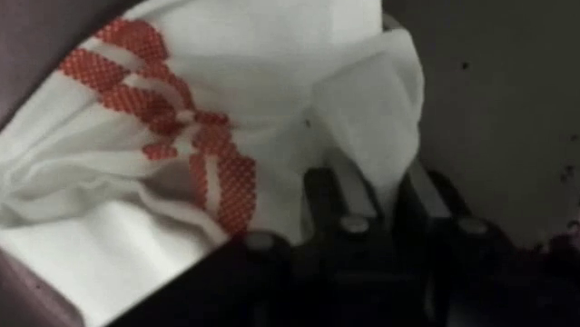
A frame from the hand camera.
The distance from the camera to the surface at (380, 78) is 15.9 cm.
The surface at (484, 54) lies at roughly 22.7 cm from the camera.
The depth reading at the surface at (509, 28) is 22.6 cm.
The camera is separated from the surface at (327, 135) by 16.2 cm.
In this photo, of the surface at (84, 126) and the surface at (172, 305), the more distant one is the surface at (84, 126).
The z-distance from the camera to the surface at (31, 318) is 21.4 cm.
